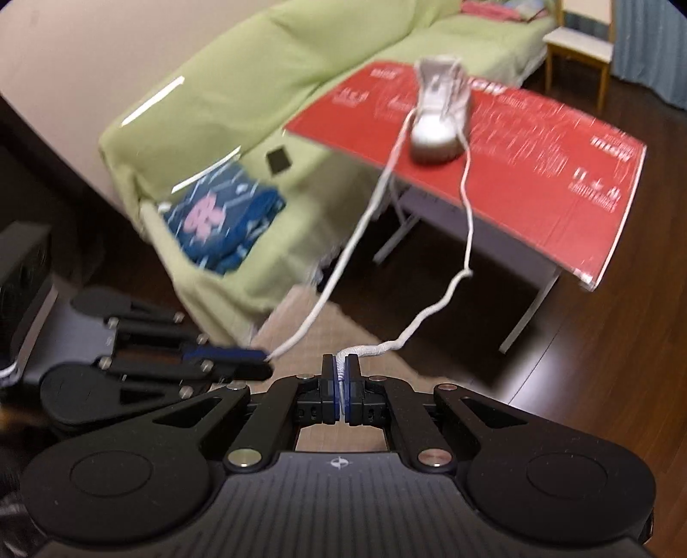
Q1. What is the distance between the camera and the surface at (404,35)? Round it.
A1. Maybe 135cm.

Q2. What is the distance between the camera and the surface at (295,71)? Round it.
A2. Maybe 115cm.

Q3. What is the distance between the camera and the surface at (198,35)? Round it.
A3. Maybe 101cm.

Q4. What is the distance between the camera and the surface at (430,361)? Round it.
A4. Maybe 97cm.

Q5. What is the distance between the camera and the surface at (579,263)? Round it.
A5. Maybe 35cm.

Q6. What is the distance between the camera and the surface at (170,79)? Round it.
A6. Maybe 92cm.

